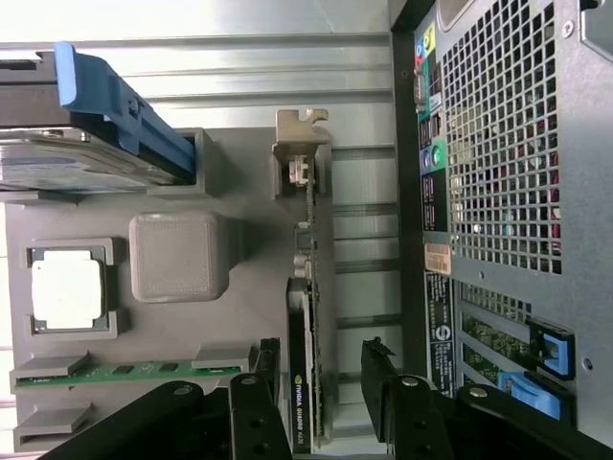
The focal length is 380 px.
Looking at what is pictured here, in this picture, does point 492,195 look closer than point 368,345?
No

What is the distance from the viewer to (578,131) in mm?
116

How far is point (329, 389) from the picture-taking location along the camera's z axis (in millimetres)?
264

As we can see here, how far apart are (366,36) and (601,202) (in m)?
0.207

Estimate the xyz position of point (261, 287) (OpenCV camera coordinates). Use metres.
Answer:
(-0.031, 0.036, 0.260)

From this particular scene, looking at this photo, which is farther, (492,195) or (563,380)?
(492,195)

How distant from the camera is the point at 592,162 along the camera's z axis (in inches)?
4.38

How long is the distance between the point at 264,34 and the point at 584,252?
23.5 centimetres

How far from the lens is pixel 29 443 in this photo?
0.229 metres

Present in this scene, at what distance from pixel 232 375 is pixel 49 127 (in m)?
0.173

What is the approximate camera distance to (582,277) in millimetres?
117

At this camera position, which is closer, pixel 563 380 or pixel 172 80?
pixel 563 380

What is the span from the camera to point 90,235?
250 millimetres

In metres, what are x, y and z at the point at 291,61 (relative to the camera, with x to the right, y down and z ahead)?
(-0.010, -0.120, 0.262)

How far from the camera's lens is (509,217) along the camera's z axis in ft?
0.512

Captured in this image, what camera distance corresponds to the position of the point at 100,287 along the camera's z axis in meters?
0.237

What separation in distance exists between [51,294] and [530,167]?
269mm

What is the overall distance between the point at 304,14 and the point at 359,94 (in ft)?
0.221

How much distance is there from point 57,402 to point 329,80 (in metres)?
0.286

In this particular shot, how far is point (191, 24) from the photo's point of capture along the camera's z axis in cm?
25.8

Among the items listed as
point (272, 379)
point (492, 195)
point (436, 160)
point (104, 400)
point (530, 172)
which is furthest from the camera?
point (104, 400)

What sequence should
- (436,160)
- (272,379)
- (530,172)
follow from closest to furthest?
(272,379) → (530,172) → (436,160)

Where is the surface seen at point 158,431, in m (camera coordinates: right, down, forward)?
(-0.033, 0.044, 0.084)
